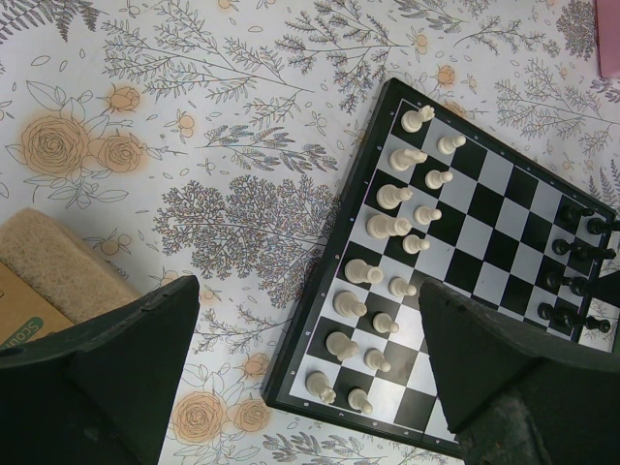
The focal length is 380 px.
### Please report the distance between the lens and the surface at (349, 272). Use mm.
293

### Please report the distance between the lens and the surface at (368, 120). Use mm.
320

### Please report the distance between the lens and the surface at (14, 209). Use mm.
246

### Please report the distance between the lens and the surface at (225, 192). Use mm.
286

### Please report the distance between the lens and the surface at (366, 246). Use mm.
302

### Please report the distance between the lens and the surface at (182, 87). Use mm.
276

